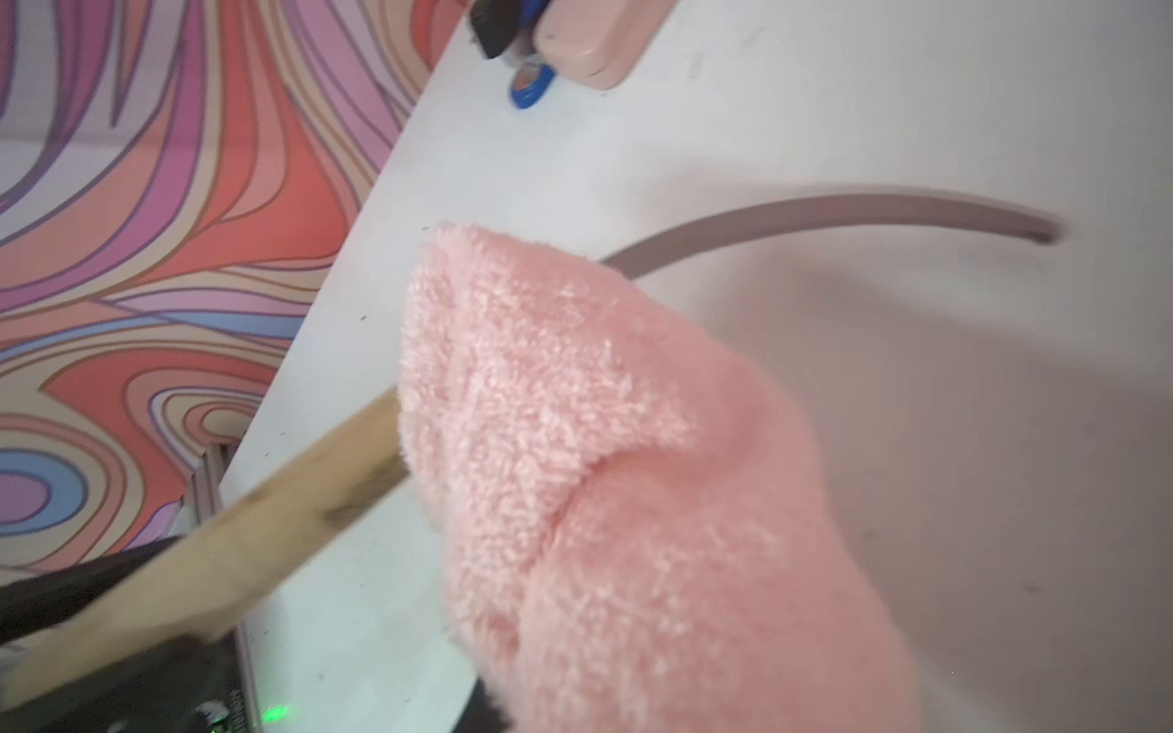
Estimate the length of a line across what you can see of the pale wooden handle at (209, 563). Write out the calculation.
Physical span ≈ 2.3 cm
Endpoints: (189, 535), (244, 612)
Span in the image = √((244 − 189)² + (612 − 535)²) = 95 px
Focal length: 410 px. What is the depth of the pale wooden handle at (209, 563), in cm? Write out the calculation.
Depth = focal length × physical span ÷ span in the image = 410 × 2.3 ÷ 95 = 9.9 cm
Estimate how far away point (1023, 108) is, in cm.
14.2
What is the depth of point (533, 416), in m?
0.068
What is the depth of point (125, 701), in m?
0.095
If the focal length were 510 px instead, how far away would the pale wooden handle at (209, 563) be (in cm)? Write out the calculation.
Depth = focal length × physical span ÷ span in the image = 510 × 2.3 ÷ 95 = 12.3 cm
